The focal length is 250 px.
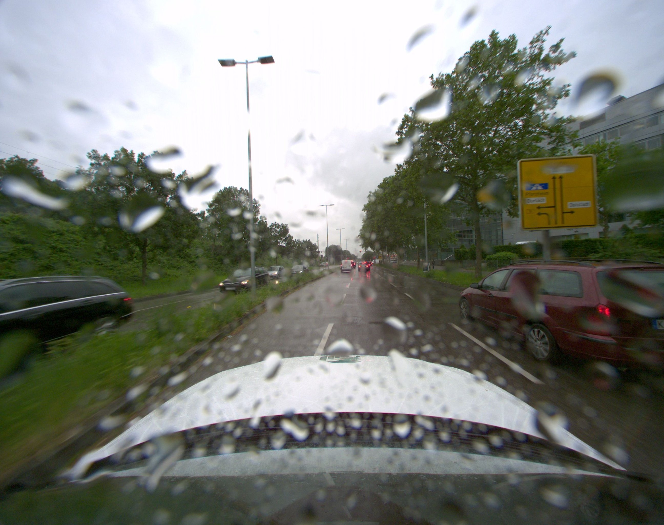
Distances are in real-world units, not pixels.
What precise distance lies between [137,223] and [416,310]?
19.0m

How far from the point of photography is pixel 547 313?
353 centimetres

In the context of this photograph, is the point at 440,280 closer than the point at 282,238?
Yes

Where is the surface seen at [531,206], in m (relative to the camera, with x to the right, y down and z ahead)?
(7.31, -2.02, 9.32)

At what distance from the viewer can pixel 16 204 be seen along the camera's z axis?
35.6m

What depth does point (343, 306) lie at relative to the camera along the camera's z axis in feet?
28.5

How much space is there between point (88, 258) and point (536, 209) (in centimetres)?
3095

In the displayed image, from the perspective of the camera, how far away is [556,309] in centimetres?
339

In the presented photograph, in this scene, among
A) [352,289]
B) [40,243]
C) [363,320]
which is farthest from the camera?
[40,243]

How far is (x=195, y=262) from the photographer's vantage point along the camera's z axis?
105 feet

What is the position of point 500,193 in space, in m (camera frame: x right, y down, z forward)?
(7.92, -3.21, 12.03)

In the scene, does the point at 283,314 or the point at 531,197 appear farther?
the point at 531,197

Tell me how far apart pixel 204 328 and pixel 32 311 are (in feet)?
8.23

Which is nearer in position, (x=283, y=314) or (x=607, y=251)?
(x=283, y=314)

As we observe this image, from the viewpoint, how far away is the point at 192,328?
4571mm

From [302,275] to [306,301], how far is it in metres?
9.12

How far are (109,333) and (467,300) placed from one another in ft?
23.6

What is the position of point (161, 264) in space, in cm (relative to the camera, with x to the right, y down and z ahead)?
(-1949, 33, 2758)

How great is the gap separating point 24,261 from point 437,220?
35233 mm

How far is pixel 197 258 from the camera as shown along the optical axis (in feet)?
115

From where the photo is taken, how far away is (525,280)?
427cm

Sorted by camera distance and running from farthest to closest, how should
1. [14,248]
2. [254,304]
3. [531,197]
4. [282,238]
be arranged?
1. [282,238]
2. [14,248]
3. [531,197]
4. [254,304]

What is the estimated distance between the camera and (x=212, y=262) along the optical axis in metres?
37.1
